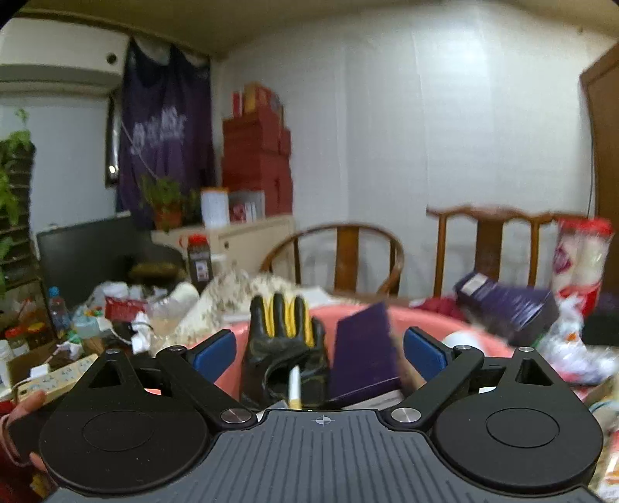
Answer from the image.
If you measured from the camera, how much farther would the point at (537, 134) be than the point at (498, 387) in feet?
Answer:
About 3.3 ft.
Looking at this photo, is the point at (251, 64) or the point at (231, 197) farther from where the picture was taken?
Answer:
The point at (251, 64).
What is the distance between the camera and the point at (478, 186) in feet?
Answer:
About 4.0 ft.
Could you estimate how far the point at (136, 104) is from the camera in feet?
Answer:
About 3.8 ft.
